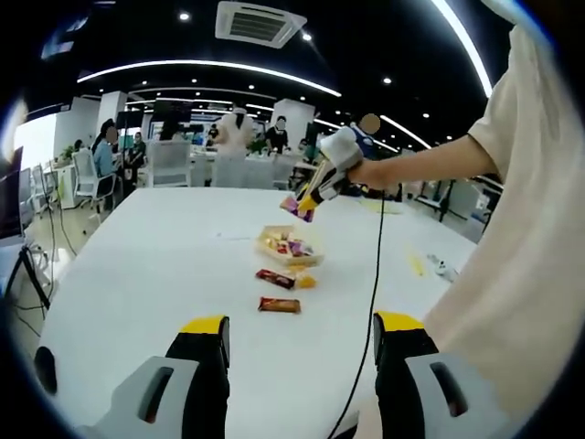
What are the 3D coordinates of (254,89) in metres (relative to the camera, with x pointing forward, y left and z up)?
(4.519, 1.248, 3.945)

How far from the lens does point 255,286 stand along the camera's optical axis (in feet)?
1.36

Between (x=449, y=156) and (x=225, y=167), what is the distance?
5.304ft

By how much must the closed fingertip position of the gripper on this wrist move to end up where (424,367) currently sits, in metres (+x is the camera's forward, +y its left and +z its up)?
(-0.077, -0.051, -0.004)

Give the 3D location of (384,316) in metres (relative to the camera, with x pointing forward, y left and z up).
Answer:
(0.094, -0.050, -0.052)

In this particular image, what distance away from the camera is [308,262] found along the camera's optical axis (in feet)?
1.76

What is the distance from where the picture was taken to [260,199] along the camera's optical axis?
1005mm

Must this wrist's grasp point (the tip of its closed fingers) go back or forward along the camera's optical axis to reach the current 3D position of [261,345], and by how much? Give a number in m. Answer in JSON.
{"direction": "forward", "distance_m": 0.156}

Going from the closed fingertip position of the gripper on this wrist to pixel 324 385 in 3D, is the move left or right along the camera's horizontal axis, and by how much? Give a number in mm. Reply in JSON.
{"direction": "right", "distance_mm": 44}

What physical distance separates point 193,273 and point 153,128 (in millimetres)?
6099

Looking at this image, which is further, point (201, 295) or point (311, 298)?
point (311, 298)

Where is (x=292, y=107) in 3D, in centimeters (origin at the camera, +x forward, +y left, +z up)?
(500.5, 13.9, 349.7)

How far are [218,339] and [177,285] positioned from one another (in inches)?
14.19

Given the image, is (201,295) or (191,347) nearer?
(191,347)

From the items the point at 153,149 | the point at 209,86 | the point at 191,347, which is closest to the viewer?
the point at 191,347

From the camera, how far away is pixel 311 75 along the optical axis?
11.190 ft

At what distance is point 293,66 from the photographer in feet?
10.19

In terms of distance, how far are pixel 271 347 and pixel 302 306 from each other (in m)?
0.12

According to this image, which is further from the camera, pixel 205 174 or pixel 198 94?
pixel 198 94

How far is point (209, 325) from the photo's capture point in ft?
0.29

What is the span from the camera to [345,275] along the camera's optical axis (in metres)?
0.52

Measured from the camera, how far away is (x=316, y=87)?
350.1 centimetres

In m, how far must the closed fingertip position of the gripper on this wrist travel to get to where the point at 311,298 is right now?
0.31

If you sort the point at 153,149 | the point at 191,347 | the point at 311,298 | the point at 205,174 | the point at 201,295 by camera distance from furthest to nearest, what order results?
the point at 205,174, the point at 153,149, the point at 311,298, the point at 201,295, the point at 191,347

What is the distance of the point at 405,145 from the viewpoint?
16.589ft

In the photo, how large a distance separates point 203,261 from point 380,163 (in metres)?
0.47

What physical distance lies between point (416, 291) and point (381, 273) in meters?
0.13
